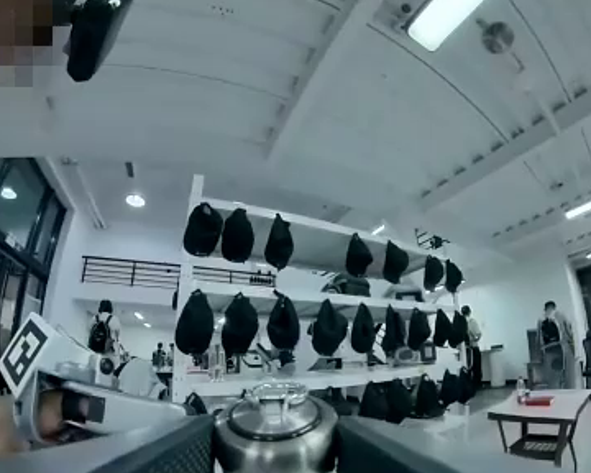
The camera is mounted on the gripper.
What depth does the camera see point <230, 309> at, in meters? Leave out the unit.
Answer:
0.93
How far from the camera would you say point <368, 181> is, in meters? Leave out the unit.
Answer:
2.72
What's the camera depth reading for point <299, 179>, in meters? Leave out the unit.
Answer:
2.46
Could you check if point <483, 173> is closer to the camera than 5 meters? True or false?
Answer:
true
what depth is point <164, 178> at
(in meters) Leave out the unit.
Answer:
5.00
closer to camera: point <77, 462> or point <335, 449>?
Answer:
point <77, 462>
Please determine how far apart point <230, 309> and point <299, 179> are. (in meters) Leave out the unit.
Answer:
1.77
